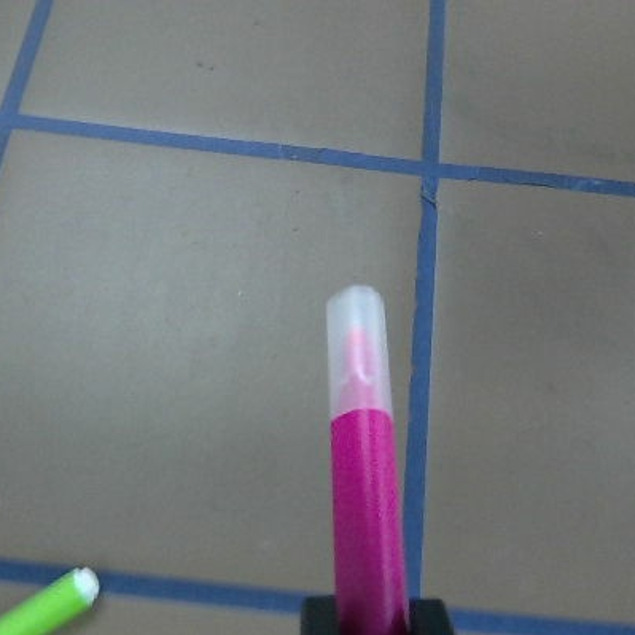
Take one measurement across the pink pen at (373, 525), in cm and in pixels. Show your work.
True size: about 1.4 cm
Opposite edges: (335, 528), (400, 524)
Apparent size = sqrt((400 - 335)^2 + (528 - 524)^2) = 65 px
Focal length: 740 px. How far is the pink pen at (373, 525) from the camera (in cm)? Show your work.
Distance from the camera = focal length * true size / apparent size = 740 * 1.4 / 65 = 15.9 cm
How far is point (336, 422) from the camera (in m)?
0.17
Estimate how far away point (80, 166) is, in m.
0.41
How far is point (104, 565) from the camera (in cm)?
32.9
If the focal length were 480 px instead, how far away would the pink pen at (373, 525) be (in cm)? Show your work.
Distance from the camera = focal length * true size / apparent size = 480 * 1.4 / 65 = 10.3 cm
